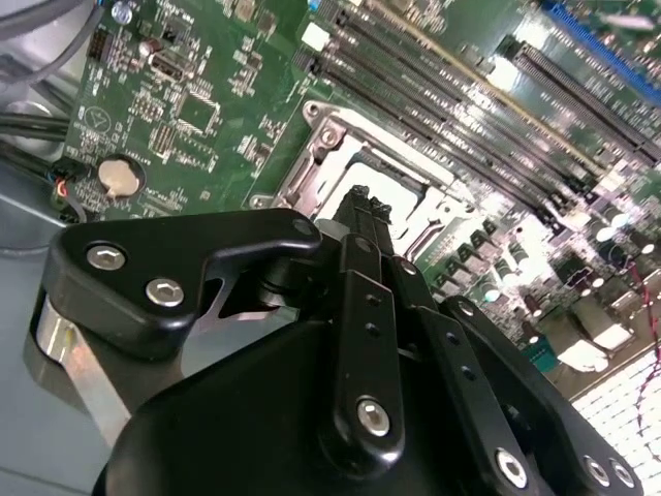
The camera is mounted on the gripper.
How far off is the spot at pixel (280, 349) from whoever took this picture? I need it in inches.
Somewhere near 3.0 in.
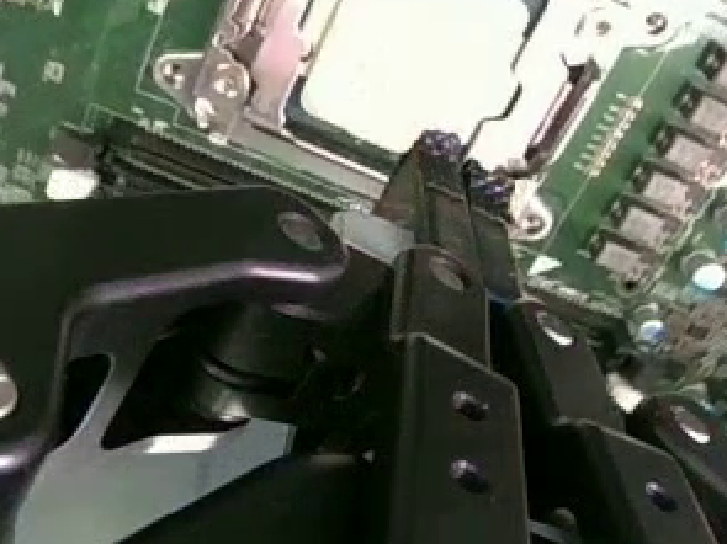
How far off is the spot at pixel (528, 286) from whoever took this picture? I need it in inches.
Somewhere near 9.9 in.
